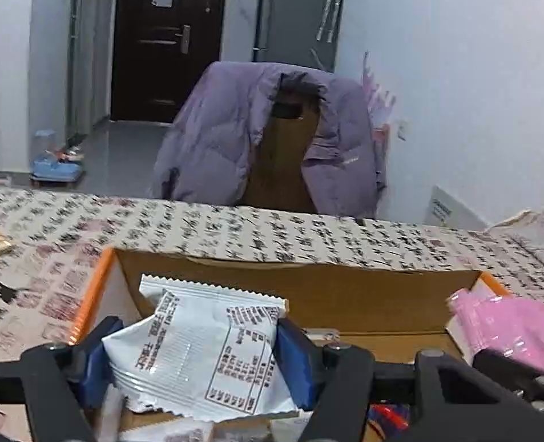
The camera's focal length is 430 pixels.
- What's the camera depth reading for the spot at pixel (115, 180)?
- approximately 106.5 inches
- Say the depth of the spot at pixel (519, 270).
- approximately 21.7 inches
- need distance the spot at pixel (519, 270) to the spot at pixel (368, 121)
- approximately 27.7 inches
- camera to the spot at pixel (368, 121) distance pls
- approximately 45.6 inches
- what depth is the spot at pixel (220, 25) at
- approximately 166.4 inches
